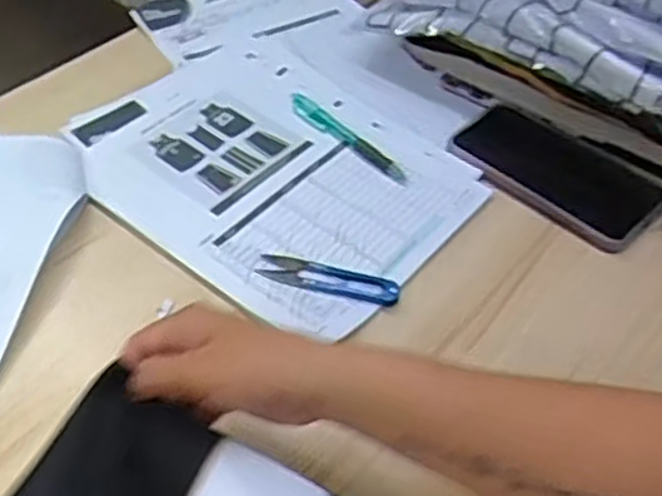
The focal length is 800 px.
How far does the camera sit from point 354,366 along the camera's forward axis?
41.6cm

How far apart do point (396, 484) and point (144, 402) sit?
15.4 cm

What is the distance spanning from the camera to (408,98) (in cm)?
73.7

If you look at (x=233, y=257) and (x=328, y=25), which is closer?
(x=233, y=257)

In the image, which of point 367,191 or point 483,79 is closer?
point 367,191

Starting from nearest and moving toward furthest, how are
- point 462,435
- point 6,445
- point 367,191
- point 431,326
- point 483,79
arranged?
point 462,435, point 6,445, point 431,326, point 367,191, point 483,79

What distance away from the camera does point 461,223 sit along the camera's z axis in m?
0.62

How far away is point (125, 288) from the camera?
0.57 meters

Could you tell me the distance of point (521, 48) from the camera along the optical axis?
648 mm

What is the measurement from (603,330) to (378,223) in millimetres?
180

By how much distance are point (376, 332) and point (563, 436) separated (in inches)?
7.30

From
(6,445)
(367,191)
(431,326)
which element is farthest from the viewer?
(367,191)

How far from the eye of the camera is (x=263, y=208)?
62.0 cm

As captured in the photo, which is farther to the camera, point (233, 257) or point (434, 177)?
point (434, 177)

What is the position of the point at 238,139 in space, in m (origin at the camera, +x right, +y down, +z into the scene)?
(-0.079, -0.093, 0.683)

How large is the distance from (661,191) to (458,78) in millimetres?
204

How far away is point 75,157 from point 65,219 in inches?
2.40

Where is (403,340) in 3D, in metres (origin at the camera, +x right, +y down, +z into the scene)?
(0.051, 0.065, 0.566)

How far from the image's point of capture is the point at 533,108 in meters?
0.69

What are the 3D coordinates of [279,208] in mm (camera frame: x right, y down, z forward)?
(-40, -31, 620)

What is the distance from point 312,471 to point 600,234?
0.29 metres

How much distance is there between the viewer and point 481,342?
1.833 feet

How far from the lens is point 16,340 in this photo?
21.45 inches
